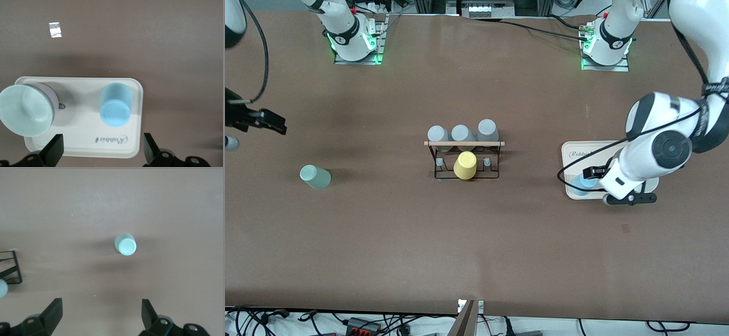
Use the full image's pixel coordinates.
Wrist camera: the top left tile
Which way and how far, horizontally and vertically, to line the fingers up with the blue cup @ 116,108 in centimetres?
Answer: 1.7 cm right / 1.5 cm up
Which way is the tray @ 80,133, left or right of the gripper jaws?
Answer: left
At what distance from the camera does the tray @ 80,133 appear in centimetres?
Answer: 35.7 cm
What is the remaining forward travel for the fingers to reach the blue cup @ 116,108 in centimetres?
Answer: 7.8 cm
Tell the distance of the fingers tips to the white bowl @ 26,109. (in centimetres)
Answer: 24.2 cm
